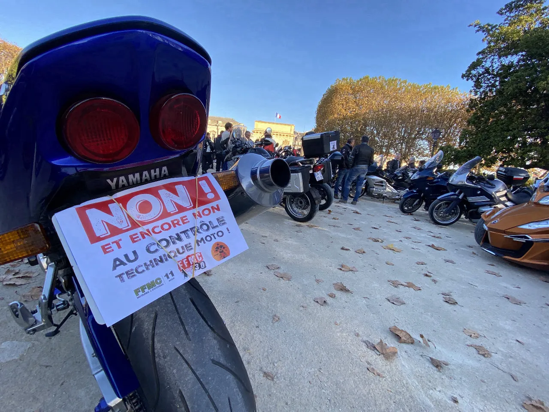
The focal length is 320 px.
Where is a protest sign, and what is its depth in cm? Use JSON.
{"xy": [147, 241], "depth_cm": 51.6}
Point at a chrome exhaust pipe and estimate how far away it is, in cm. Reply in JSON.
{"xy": [258, 186], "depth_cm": 63.5}
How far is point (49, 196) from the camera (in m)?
0.536
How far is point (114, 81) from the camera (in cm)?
49.2
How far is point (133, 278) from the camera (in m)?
0.498
